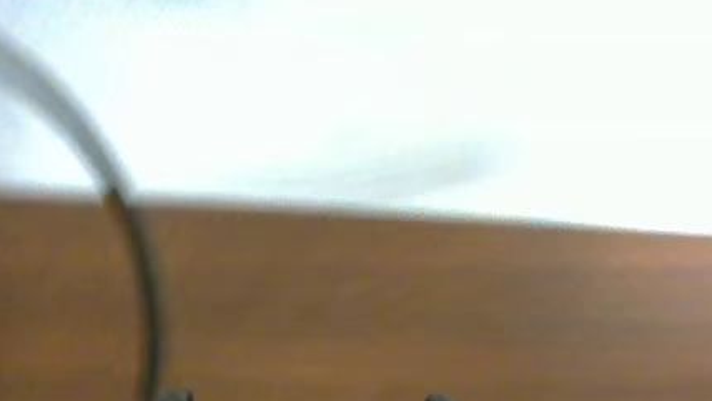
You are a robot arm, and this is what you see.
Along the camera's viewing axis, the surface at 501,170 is 30.7 cm out.
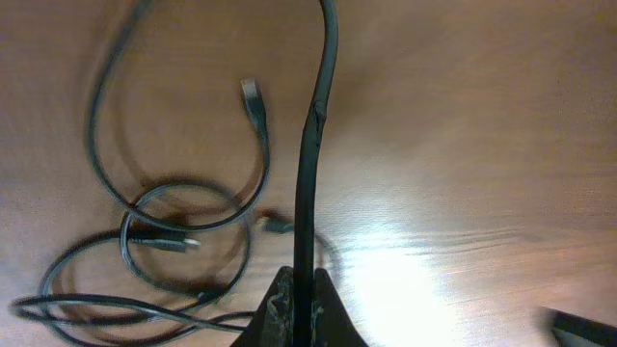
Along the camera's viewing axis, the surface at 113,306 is 25.0 cm out.
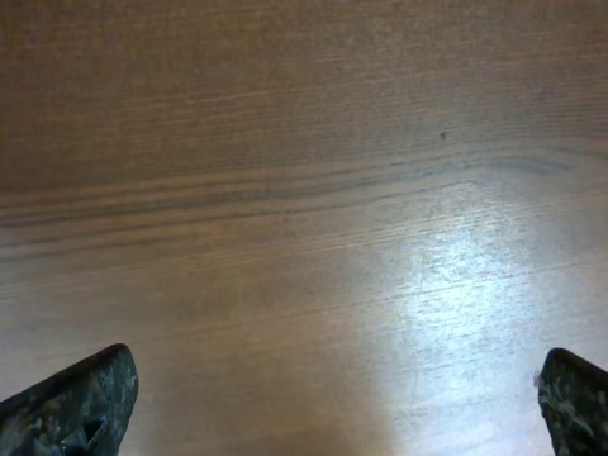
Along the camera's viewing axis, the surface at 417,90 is 22.0 cm out.
